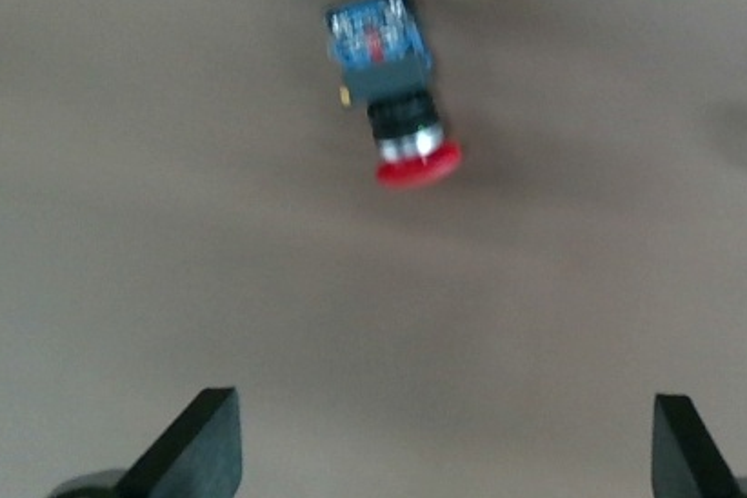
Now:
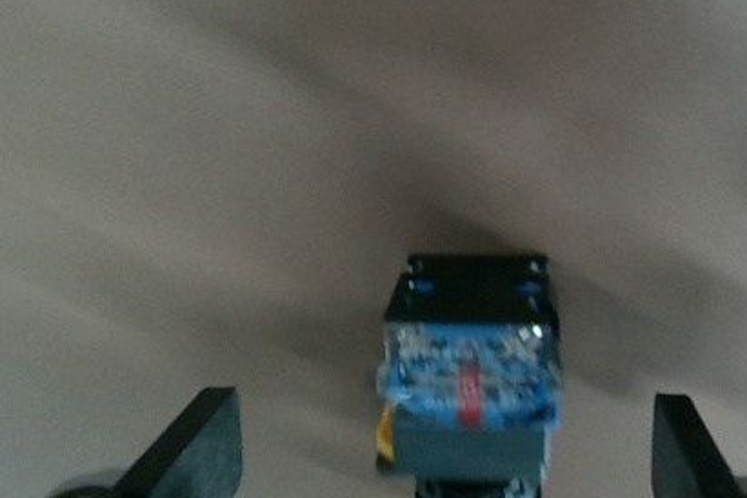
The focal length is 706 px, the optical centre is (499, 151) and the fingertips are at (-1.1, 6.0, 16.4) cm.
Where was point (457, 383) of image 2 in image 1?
[366, 40]
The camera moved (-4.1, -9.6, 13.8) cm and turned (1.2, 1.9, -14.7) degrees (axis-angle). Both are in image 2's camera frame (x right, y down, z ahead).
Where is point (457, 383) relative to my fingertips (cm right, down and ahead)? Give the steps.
Match in image 1: (366, 40)
Lens distortion: small
Corrected for the turn = (366, 40) rotated by (-1.2, -1.9, 14.7) degrees = (373, 21)
Shift in y = 21 - 383 = -362 px
Pixels from centre = 21 - 151 = -130 px
Depth = (focal length · move down - pixels from centre · move ahead) / shift = (706 · (-9.6) - (-130) · 13.8) / (-362) = (-6777.6 - (-1794)) / (-362) = -4983.6 / (-362) = 13.8 cm
Right of the camera = (x - centre x) · depth / focal length = (457 - 499) · 13.8 / 706 = -0.8 cm
Down from the camera = (y - centre y) · depth / focal length = (383 - 151) · 13.8 / 706 = 4.5 cm
Offset = (right, down, depth) - fingertips = (-0.8, 4.5, 13.8) - (-1.1, 6.0, 16.4) = (0.3, -1.5, -2.6) cm
Would closing now pinch that exact spot? maybe
